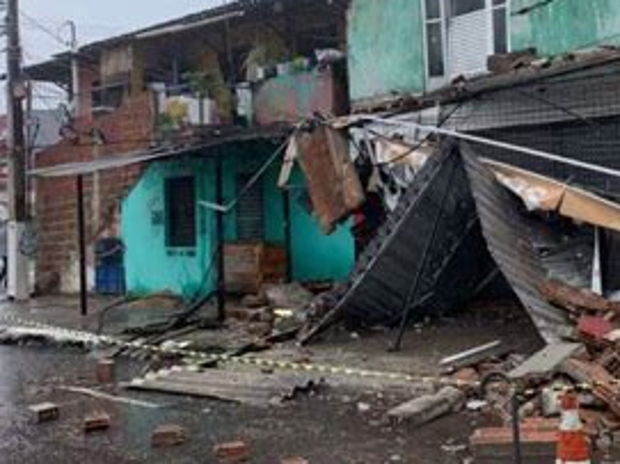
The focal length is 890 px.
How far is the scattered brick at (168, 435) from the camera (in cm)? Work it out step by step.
Opposite edges: (151, 436), (185, 434)
Real size ~ 29.3 cm
Size in the image = sqrt((185 - 151)**2 + (436 - 434)**2) = 34 px
Distance from the camera = focal length * real size / size in the image = 890 * 29.3 / 34 = 767.0 cm
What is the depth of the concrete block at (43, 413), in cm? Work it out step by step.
Opposite edges: (29, 413), (59, 407)
Real size ~ 31.2 cm
Size in the image = sqrt((59 - 29)**2 + (413 - 407)**2) = 31 px
Distance from the camera = focal length * real size / size in the image = 890 * 31.2 / 31 = 895.7 cm
